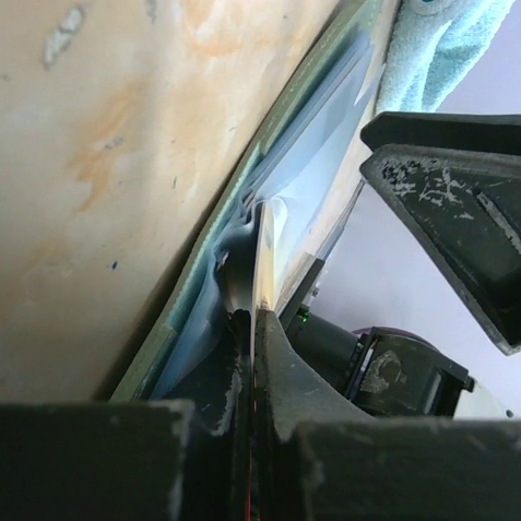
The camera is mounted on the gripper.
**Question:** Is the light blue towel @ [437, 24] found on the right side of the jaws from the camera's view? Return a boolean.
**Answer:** True

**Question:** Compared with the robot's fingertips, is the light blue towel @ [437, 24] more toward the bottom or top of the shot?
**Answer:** Top.

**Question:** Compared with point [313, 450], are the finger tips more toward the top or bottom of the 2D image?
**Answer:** Top.

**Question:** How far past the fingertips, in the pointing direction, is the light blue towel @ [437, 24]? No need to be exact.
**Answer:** 14cm.

